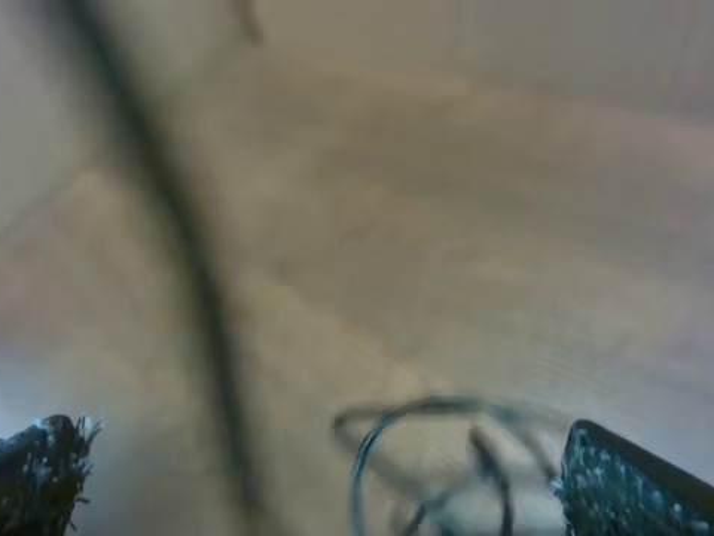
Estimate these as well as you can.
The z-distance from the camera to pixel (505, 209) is 48.2 cm.
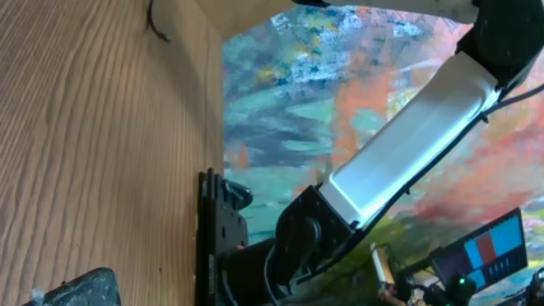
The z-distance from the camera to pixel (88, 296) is 8.8 cm.
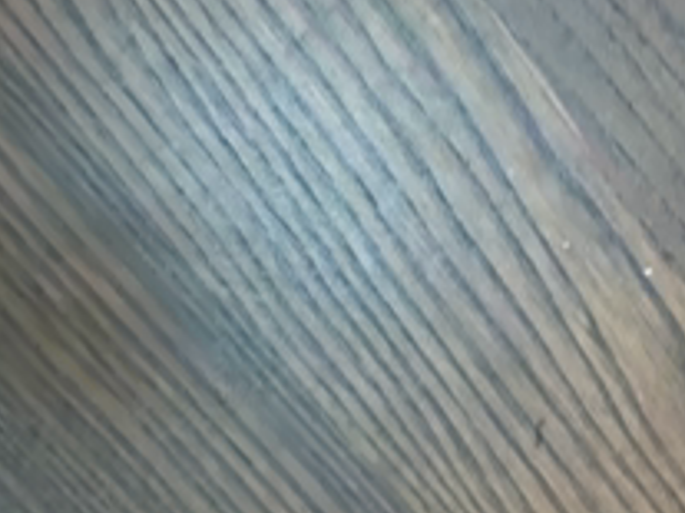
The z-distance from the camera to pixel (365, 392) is 21.2 cm.
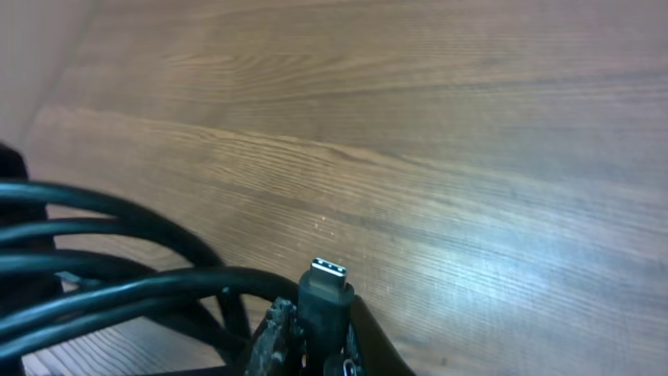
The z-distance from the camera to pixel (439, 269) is 29.7 cm.
